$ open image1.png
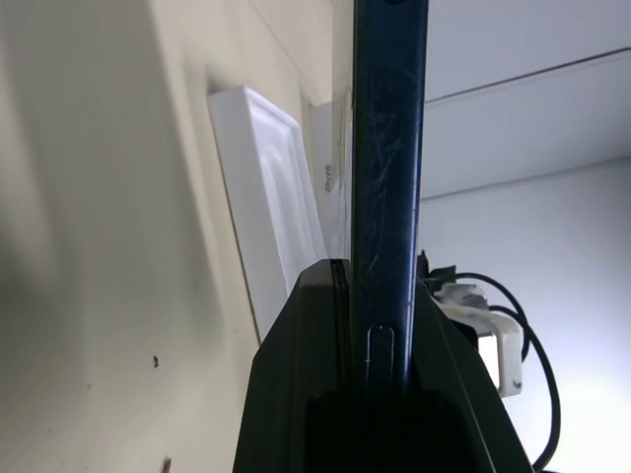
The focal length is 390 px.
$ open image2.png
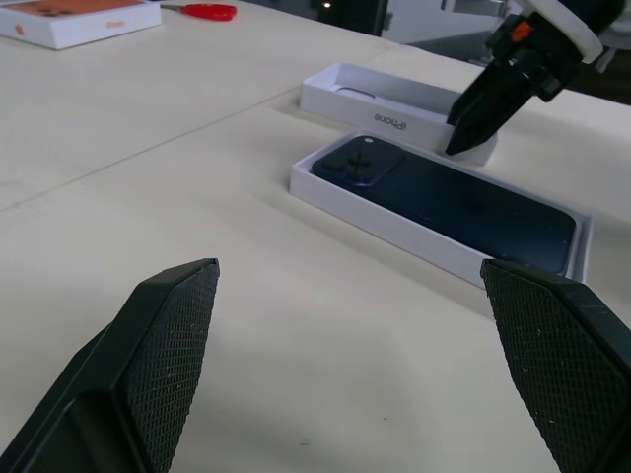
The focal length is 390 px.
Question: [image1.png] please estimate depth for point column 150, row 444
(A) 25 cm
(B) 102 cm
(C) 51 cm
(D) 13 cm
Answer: D

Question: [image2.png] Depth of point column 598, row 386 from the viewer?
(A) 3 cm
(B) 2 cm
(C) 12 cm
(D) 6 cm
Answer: D

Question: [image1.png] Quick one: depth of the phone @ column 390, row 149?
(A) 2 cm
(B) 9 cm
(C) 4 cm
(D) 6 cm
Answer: D

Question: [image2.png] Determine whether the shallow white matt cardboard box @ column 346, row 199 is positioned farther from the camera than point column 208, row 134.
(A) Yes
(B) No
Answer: B

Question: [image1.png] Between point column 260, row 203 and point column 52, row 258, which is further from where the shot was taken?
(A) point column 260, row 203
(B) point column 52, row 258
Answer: A

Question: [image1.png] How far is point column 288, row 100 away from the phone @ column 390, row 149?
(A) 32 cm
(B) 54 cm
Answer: A

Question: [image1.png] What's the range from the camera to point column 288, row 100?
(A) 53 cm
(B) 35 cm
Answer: B

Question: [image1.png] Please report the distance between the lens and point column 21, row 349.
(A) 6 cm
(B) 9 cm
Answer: B

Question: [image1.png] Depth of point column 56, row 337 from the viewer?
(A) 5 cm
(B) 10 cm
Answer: B

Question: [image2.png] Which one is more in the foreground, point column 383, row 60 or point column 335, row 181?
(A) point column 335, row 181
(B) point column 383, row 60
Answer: A

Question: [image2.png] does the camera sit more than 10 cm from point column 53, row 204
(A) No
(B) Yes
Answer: B

